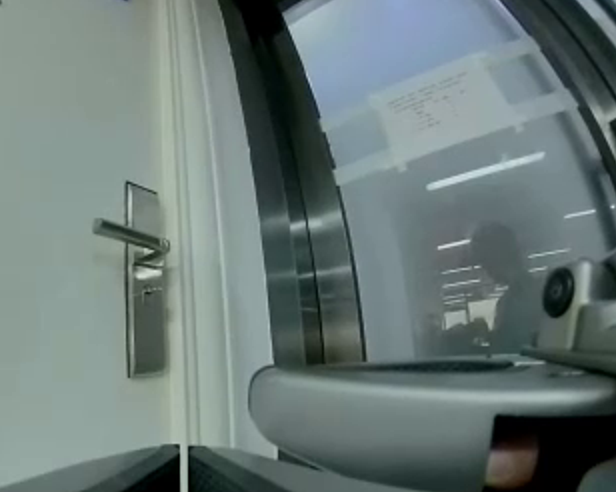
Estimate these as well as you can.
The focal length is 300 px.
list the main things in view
white door, metal handle, glass panel with taped paper, grey gripper parts
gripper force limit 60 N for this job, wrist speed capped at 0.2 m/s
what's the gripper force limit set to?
60 N
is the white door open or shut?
looks shut
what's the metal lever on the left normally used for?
opening the door
Please tell me the depth of the lock plate @ (149, 311) as seen from the camera. Tell me briefly.
About 16.4 in.
